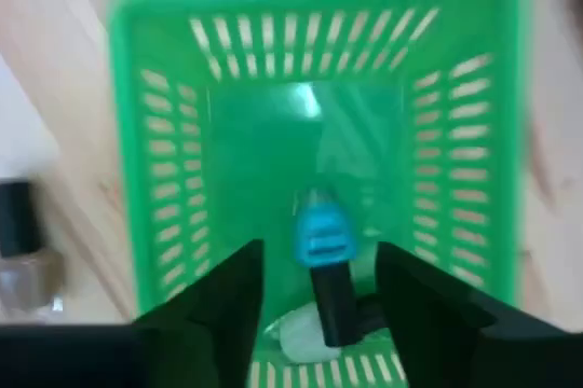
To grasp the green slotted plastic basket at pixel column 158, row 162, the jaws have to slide left.
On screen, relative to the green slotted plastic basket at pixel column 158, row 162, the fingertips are lower.
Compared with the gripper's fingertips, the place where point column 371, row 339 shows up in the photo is lower.
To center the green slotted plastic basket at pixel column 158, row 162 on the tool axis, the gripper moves 5.1 cm to the left and 2.8 cm up.
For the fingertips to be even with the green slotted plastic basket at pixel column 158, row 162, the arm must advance 1.0 cm.
